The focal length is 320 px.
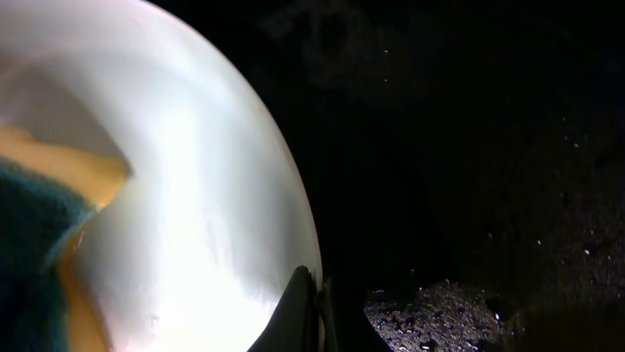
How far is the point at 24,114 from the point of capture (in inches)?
4.85

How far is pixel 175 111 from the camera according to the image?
0.352ft

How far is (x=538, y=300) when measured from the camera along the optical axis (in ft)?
0.301

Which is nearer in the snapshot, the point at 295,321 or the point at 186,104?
the point at 295,321

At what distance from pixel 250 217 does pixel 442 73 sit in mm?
74

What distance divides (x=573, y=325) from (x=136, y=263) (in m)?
0.142

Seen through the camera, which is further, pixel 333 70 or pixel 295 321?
pixel 333 70

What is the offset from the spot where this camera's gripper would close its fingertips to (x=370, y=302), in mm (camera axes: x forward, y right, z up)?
(8, 20, -7)

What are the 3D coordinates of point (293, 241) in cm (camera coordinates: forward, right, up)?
(10.2, -0.5, -2.1)

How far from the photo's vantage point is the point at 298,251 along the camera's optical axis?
0.101 metres

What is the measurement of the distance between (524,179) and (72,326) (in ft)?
0.527

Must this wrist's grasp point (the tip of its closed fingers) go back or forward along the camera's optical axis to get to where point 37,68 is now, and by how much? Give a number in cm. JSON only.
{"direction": "forward", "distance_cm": 2.3}

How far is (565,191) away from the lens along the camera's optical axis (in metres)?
0.088

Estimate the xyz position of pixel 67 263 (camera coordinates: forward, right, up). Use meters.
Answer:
(0.121, -0.093, -0.034)

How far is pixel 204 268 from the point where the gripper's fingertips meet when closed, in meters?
0.038

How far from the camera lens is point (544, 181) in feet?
0.293

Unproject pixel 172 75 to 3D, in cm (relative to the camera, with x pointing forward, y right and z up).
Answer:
(10.7, -4.6, 3.3)

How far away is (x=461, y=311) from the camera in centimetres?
9.7

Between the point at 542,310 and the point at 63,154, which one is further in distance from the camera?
the point at 63,154

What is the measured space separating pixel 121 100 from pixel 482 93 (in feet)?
0.390

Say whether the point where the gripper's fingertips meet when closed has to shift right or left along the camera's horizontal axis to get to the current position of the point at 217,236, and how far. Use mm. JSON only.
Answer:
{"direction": "left", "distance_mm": 31}

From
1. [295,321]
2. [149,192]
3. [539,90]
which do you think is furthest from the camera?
[149,192]

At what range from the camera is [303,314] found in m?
0.066

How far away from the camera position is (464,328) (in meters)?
0.097

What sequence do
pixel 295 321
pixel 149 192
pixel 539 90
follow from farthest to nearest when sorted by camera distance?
pixel 149 192 → pixel 539 90 → pixel 295 321

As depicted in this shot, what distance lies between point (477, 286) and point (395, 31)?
3.21 inches
